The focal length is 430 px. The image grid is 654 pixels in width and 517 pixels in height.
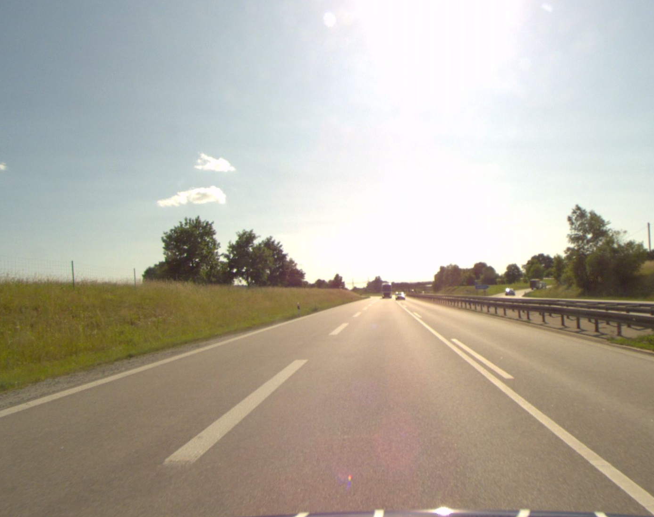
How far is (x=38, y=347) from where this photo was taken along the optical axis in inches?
543

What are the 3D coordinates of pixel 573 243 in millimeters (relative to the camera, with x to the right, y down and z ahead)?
(32513, -2052, 53032)

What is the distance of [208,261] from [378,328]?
2729 centimetres

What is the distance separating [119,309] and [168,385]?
557 inches

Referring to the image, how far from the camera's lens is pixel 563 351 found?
1026 centimetres

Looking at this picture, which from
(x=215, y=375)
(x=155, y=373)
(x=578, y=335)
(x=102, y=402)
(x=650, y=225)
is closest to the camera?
(x=102, y=402)

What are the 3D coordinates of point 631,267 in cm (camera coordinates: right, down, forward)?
(3262, 88, 4226)

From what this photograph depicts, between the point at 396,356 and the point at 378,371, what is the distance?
1982mm

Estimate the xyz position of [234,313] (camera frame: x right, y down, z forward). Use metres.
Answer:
(-6.19, 3.87, 30.61)

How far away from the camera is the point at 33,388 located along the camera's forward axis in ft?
29.9

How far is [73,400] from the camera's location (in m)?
7.66

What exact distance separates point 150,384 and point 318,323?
48.6ft

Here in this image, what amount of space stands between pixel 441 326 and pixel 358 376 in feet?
37.7

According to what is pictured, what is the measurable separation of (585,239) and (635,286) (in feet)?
36.9

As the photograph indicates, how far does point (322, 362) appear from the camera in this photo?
33.9ft

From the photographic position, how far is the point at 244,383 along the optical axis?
8.32m

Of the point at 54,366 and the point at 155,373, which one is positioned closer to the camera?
the point at 155,373

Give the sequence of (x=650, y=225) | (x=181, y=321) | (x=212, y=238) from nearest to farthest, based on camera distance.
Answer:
(x=181, y=321) → (x=212, y=238) → (x=650, y=225)

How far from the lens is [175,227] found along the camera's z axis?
41.5 metres

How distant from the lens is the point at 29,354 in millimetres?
13173

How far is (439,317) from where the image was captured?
80.7 ft

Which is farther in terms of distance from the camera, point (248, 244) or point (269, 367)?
point (248, 244)

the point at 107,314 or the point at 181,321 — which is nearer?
the point at 107,314
